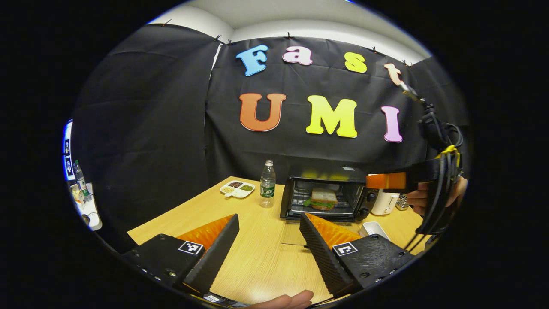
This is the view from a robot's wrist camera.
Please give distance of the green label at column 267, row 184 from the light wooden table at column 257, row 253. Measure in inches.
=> Just about 11.4 in.
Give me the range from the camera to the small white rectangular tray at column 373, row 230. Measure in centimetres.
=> That's 30.3 cm.
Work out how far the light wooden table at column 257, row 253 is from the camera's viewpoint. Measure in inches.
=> Its depth is about 10.8 in.
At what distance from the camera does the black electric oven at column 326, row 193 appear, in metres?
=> About 0.494 m.
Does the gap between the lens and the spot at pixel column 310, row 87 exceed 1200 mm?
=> No
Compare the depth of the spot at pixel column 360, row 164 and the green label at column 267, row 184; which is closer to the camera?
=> The green label at column 267, row 184 is closer.
